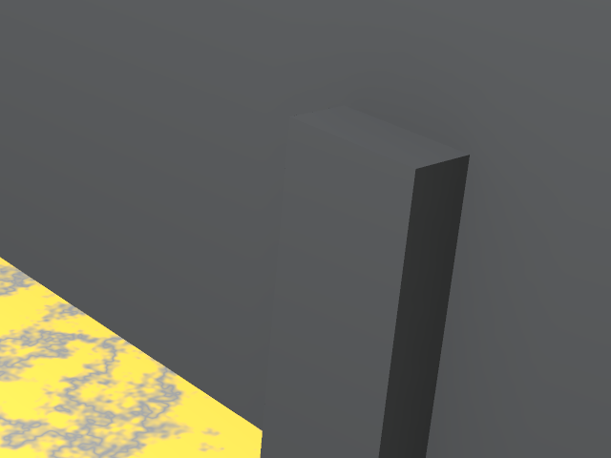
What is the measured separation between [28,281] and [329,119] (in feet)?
1.805

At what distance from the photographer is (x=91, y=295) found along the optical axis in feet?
1.889

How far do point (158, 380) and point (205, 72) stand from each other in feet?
1.189

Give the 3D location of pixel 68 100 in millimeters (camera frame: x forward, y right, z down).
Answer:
(556, -103, -56)

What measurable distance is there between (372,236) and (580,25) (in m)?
0.091

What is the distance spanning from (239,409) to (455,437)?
0.376ft

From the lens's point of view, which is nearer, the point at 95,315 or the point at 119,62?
the point at 119,62

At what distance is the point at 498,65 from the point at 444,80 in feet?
0.073

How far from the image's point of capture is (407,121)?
0.414m

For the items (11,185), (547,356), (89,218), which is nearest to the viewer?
(547,356)

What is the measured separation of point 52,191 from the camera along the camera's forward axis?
0.582 meters

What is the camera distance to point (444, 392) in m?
0.427

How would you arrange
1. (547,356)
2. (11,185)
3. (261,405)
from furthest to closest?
(11,185), (261,405), (547,356)

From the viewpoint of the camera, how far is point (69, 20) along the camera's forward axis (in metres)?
0.543

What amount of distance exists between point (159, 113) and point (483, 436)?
186 millimetres

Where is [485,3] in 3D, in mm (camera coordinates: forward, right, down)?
(381, 53, -67)

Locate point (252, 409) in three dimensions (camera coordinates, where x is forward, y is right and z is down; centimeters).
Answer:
(50.6, -2.1, 7.1)

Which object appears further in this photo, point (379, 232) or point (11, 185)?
point (11, 185)

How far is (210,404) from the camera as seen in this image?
78.6cm

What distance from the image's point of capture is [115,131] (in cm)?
53.5

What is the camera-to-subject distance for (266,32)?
0.454 m

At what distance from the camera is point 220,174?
1.607 feet
